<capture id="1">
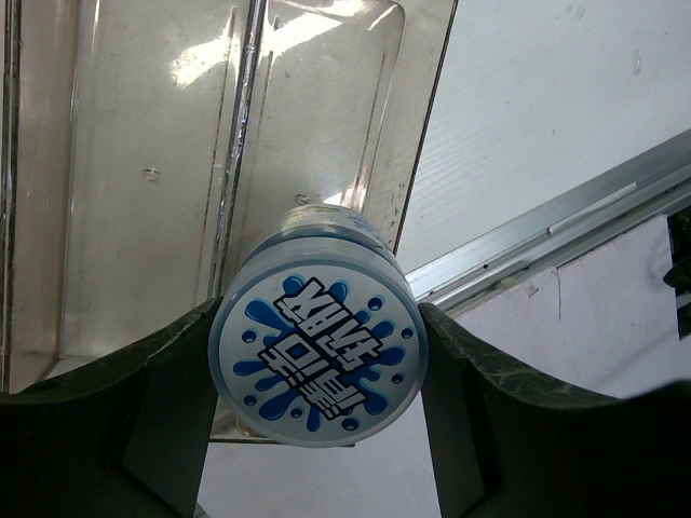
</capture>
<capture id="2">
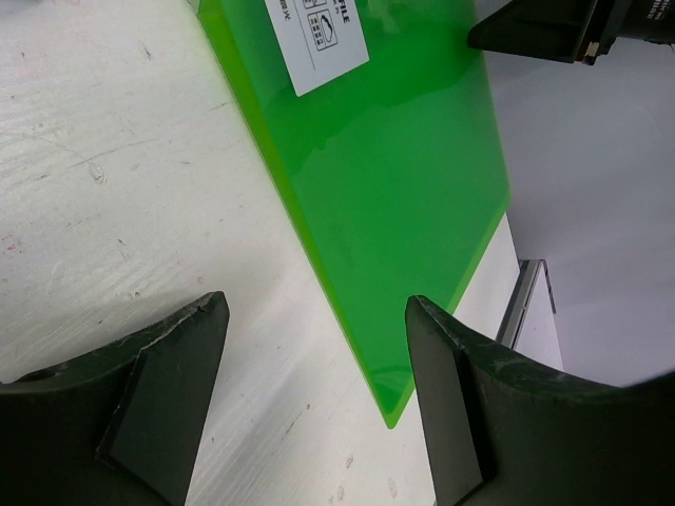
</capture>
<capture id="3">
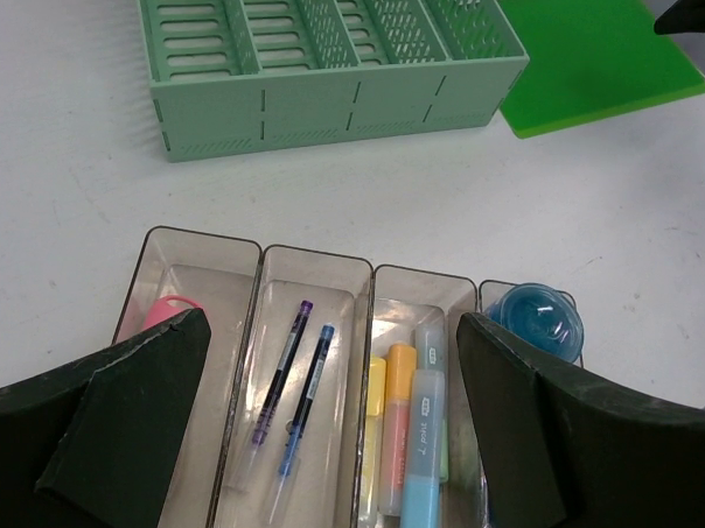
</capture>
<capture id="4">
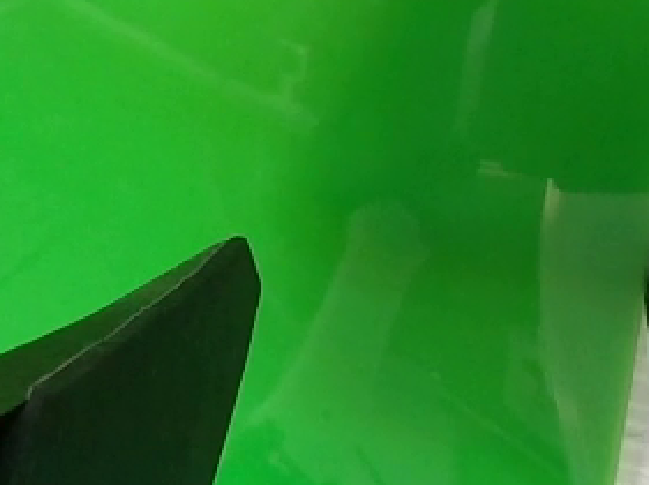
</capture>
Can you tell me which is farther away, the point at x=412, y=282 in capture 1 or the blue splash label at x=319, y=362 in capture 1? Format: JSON {"estimate": "point at x=412, y=282 in capture 1"}
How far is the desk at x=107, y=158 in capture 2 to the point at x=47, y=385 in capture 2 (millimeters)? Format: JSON {"estimate_mm": 83}
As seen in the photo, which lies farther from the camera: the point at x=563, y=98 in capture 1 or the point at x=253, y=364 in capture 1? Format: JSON {"estimate": "point at x=563, y=98 in capture 1"}
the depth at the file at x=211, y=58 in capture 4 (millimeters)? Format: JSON {"estimate_mm": 157}
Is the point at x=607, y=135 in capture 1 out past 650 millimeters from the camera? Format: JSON {"estimate": false}
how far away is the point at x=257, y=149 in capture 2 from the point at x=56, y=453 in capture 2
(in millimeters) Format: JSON {"estimate_mm": 138}
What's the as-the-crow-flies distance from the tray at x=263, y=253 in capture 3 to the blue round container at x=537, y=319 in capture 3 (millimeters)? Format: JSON {"estimate_mm": 194}
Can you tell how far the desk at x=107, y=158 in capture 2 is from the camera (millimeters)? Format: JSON {"estimate_mm": 128}
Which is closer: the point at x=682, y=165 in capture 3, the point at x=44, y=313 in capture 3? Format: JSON {"estimate": "point at x=44, y=313 in capture 3"}
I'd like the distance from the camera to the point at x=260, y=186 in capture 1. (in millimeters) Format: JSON {"estimate_mm": 234}
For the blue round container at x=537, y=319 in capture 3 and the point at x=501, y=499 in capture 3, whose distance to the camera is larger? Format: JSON {"estimate": "blue round container at x=537, y=319 in capture 3"}
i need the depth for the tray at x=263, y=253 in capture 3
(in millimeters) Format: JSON {"estimate_mm": 314}
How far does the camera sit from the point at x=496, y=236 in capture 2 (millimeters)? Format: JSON {"estimate_mm": 416}
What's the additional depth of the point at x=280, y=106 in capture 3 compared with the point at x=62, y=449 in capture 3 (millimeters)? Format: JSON {"estimate_mm": 301}
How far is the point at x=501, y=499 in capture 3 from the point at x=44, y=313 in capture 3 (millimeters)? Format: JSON {"estimate_mm": 341}
